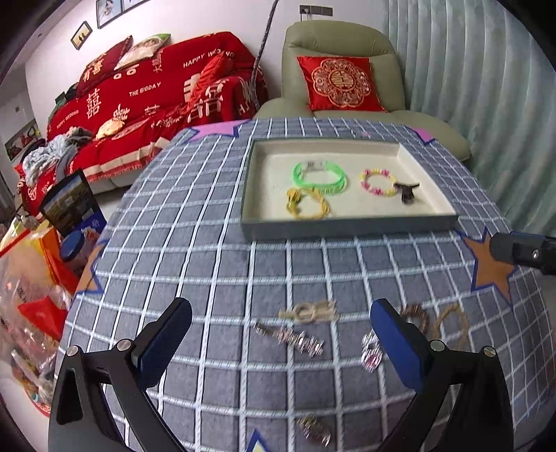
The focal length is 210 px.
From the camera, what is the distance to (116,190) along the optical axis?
4.087 feet

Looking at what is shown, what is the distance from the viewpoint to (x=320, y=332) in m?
0.177

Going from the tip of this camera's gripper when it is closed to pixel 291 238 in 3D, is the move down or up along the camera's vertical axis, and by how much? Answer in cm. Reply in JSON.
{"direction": "up", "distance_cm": 3.5}

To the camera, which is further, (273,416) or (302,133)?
(302,133)

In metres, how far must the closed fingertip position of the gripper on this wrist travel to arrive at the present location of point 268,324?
0.070

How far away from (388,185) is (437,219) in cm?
10.6

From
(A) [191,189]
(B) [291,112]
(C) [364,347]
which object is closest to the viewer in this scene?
(C) [364,347]

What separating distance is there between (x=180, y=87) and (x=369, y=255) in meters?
1.645

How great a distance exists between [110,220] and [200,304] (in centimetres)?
25.4

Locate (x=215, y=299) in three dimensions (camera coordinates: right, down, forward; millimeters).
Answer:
(-65, 62, 202)

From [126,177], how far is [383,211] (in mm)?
1394

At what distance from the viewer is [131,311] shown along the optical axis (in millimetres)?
191

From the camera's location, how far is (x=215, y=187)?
1.059 ft

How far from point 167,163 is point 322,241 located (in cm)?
36.9

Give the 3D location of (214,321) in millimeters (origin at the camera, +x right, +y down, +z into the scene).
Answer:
(-63, 79, 187)

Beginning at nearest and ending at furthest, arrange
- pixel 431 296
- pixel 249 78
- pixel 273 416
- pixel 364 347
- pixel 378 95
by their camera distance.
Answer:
pixel 273 416, pixel 364 347, pixel 431 296, pixel 378 95, pixel 249 78

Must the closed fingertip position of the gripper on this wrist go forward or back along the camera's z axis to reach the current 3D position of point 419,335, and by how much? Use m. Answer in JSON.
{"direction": "back", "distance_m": 0.061}

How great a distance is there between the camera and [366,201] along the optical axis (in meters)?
0.280

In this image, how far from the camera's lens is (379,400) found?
12.9 cm

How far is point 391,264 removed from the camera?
217 millimetres

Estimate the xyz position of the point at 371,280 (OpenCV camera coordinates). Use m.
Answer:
(0.095, 0.044, 0.206)

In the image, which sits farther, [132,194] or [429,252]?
[132,194]

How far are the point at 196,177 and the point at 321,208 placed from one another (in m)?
0.226

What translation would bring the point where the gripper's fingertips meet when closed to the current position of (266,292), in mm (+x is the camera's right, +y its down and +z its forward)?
(-13, 19, 75)

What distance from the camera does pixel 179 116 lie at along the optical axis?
34.98 inches

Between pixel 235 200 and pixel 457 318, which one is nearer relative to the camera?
pixel 457 318

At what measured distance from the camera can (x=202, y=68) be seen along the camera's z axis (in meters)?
1.078
